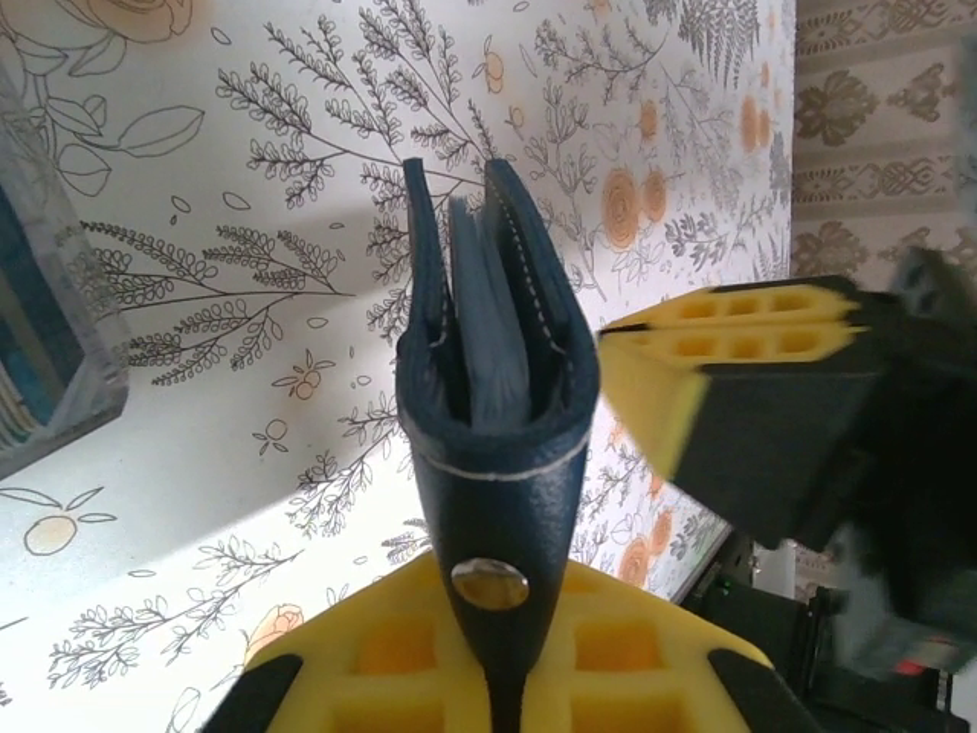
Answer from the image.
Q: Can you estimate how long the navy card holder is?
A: Around 7.1 centimetres
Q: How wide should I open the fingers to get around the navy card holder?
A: Around 1.5 centimetres
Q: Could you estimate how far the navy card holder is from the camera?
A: Around 6.0 centimetres
